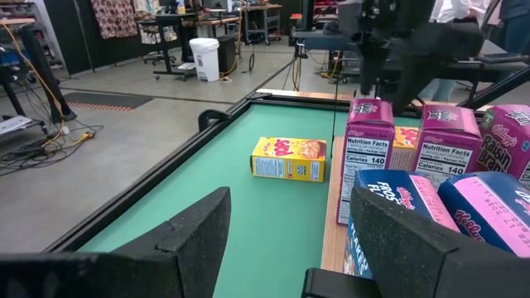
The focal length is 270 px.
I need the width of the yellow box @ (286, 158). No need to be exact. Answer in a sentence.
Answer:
It measures about 7 cm.
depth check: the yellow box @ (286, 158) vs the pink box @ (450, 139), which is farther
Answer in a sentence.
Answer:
The more distant is the yellow box.
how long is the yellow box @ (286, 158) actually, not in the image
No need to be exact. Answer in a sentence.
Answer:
That's around 12 cm.
